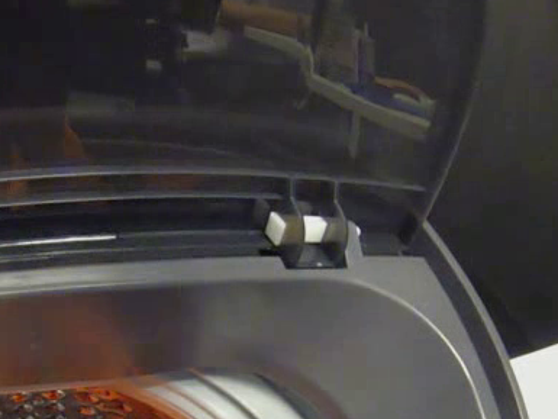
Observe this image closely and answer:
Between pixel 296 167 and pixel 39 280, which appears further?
pixel 296 167

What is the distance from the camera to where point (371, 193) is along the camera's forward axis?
8.08 inches

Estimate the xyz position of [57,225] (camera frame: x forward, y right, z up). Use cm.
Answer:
(15.7, -7.8, -0.5)

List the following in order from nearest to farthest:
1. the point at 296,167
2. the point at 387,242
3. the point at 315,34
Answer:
the point at 315,34 → the point at 296,167 → the point at 387,242

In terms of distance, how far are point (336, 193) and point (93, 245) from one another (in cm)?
10.0

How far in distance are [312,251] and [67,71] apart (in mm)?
114

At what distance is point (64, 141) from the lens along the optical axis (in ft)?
0.445

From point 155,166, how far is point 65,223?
4.1cm

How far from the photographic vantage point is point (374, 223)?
21.7 centimetres

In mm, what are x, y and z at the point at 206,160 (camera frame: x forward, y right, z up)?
(163, -24, 19)

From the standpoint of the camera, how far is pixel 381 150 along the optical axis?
193 millimetres

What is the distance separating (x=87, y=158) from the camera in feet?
0.468

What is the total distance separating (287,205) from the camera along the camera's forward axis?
0.620ft

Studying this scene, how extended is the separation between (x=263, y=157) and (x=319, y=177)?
0.027 meters

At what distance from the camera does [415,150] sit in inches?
7.86

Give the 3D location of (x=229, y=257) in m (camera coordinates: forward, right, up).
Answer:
(0.175, -0.019, -0.020)

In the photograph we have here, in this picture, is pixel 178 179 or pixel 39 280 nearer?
pixel 39 280

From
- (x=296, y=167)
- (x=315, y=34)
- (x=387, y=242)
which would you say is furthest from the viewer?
(x=387, y=242)

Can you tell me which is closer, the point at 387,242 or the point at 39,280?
the point at 39,280

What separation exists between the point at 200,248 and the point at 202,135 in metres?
0.049

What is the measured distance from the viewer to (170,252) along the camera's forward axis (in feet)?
0.550

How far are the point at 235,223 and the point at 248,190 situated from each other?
0.71 inches

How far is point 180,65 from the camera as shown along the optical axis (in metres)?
0.138
